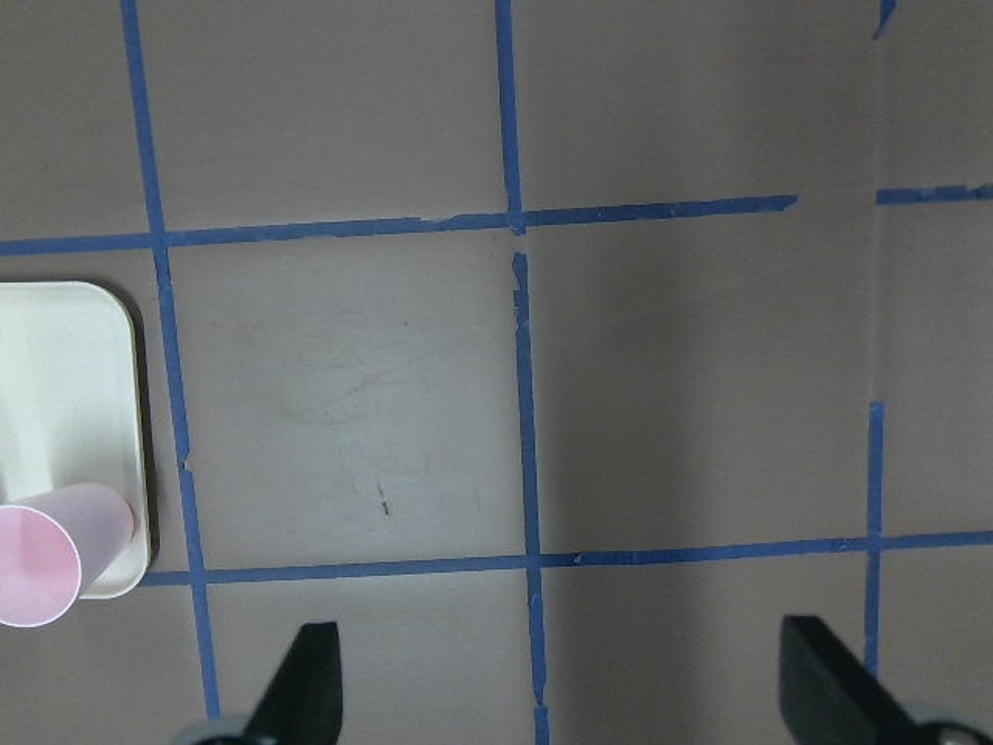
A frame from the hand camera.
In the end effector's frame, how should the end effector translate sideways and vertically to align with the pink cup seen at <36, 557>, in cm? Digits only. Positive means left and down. 31.6, 9.5
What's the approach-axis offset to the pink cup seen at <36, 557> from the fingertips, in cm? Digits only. 29.3
